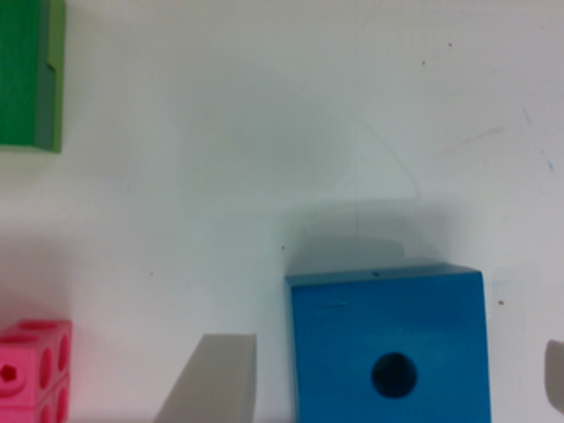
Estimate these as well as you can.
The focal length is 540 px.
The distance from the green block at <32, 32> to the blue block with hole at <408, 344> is 16.9 centimetres.
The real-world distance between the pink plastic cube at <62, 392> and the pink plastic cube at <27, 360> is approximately 3.7 centimetres.
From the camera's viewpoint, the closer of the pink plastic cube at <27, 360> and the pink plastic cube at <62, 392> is the pink plastic cube at <27, 360>.
